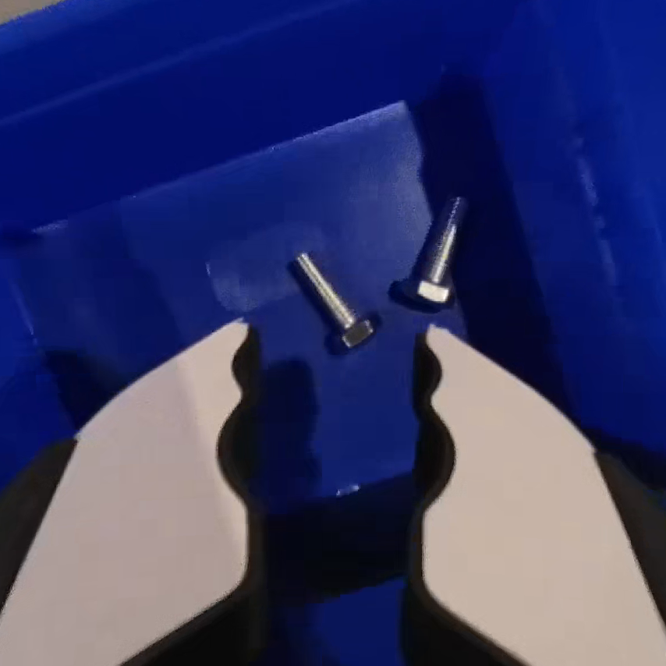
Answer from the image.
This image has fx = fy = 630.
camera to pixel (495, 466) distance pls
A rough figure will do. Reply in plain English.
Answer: In this image, the depth of pixel (495, 466) is roughly 9 cm.
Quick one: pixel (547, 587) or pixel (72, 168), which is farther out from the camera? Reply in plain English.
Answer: As for pixel (72, 168) and pixel (547, 587), the farther away is pixel (72, 168).
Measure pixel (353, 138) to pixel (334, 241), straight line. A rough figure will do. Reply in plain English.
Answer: The Euclidean distance from pixel (353, 138) to pixel (334, 241) measures 4 cm.
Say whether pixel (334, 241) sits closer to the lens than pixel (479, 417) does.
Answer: no
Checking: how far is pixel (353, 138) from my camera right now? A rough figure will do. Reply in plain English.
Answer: Pixel (353, 138) sits 23 cm from the camera.
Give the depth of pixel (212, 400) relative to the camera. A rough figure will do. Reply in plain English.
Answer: Pixel (212, 400) lies at roughly 10 cm from the camera.
